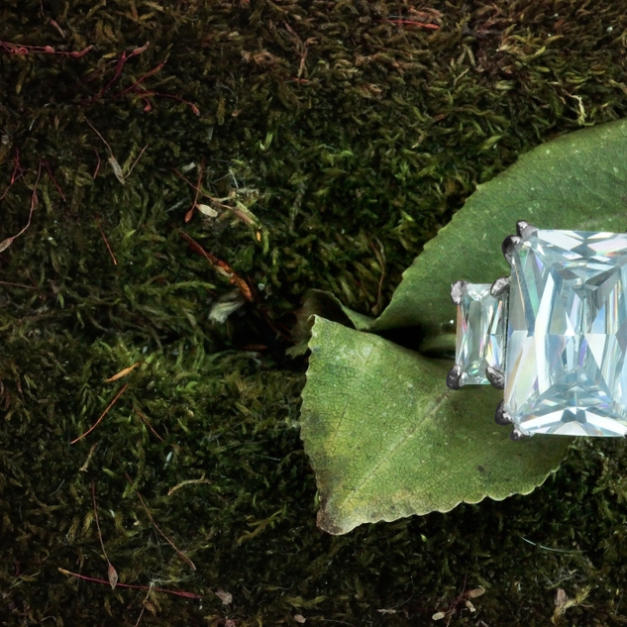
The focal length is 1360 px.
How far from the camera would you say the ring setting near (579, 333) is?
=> 10.4 cm
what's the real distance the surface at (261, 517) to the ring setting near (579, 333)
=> 3.6 cm
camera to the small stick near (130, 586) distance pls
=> 12.3 cm
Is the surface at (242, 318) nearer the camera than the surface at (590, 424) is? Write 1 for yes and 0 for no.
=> 0
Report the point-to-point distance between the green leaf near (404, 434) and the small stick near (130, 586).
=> 3.0 cm
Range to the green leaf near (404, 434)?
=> 11.4 cm
